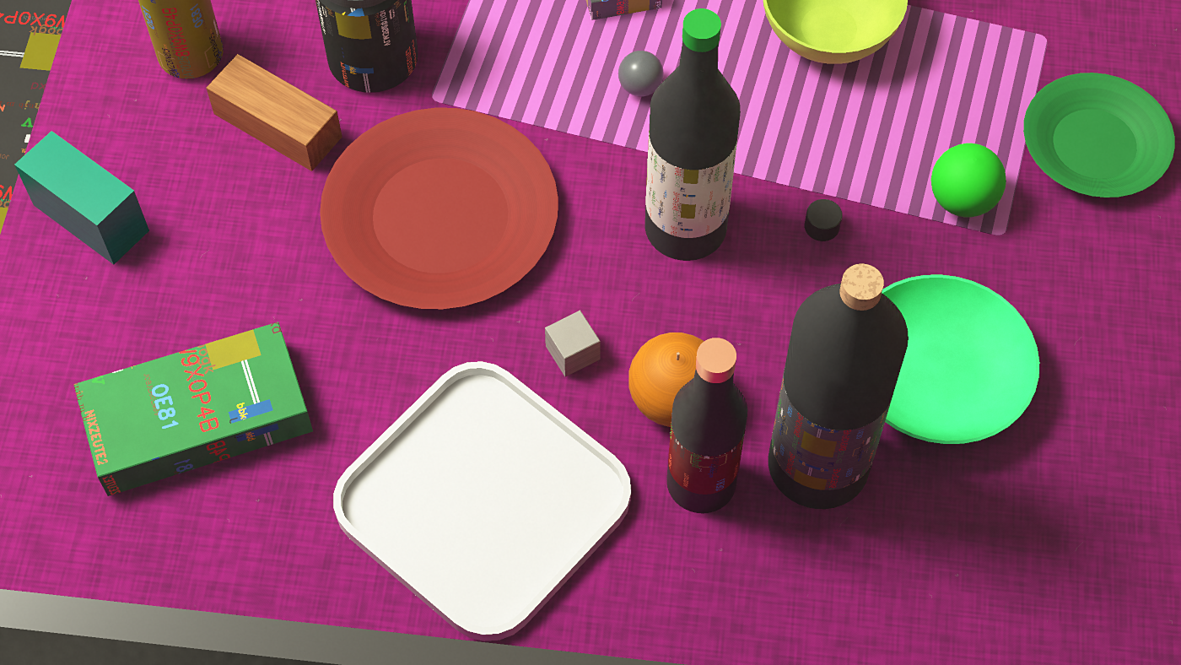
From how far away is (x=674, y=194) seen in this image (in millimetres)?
1679

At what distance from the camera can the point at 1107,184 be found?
1.798 m

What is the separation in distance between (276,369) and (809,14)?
63.6 centimetres

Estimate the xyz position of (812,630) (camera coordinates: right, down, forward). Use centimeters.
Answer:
(18.4, 24.6, 160.2)

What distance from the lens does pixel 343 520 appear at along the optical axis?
5.354 ft

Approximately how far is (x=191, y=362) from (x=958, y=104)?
2.493 ft

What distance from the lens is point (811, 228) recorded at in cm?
177.1

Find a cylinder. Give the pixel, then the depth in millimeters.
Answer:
(822, 219), 1766 millimeters

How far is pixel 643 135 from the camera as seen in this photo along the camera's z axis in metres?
1.837

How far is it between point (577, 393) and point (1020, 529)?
0.398m

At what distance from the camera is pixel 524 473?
1667 mm

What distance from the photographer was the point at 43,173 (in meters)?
1.736

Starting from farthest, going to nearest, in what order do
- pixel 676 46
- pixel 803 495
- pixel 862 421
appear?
1. pixel 676 46
2. pixel 803 495
3. pixel 862 421

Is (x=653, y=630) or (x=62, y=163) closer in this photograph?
(x=653, y=630)

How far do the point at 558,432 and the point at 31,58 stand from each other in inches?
62.22

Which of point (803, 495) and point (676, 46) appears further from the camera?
point (676, 46)

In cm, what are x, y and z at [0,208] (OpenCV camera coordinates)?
(-85.6, -18.0, 281.2)

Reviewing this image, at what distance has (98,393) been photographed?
1.661m
